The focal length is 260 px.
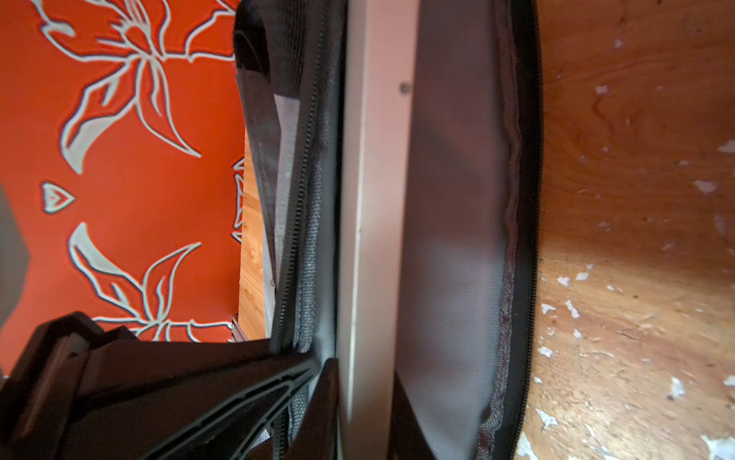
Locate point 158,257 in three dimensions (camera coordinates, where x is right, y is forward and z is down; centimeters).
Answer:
(-39.7, 50.5, 5.7)

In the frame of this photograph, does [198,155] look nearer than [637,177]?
No

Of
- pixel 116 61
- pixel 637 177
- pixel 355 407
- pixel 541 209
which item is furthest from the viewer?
pixel 116 61

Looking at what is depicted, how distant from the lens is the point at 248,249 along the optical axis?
51.6 cm

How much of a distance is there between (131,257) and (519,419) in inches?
24.34

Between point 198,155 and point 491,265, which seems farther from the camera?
point 198,155

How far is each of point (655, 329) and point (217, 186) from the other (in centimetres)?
62.5

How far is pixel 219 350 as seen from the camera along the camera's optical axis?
0.398ft

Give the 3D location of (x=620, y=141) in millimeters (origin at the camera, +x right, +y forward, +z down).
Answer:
(121, 119, -37)

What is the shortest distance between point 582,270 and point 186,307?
2.167 feet

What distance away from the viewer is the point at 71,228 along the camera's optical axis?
42.4 cm

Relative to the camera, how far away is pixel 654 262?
11.2 centimetres

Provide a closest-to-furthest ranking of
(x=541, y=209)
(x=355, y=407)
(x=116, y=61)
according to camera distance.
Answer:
(x=355, y=407)
(x=541, y=209)
(x=116, y=61)

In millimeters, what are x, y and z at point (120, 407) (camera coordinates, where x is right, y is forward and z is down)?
(-91, 97, 64)

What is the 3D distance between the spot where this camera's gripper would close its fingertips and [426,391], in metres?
0.084

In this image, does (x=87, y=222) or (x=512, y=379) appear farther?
(x=87, y=222)

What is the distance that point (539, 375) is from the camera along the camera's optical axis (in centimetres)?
14.6

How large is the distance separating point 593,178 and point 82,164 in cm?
64.5

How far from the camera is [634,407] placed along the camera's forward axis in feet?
0.388

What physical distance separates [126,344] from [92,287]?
1.682 feet

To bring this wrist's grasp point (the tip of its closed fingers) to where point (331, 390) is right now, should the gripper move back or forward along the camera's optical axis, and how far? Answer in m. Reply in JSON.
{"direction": "back", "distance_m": 0.018}

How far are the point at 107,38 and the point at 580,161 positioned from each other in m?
0.640

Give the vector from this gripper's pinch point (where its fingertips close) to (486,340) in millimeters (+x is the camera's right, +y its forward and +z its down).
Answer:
(75, 60, 14)

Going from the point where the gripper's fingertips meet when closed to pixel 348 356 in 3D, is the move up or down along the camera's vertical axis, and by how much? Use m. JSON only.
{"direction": "up", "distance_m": 0.021}

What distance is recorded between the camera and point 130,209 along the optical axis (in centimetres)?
46.6

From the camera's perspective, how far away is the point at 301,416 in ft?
0.423

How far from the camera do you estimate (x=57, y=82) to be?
0.389 m
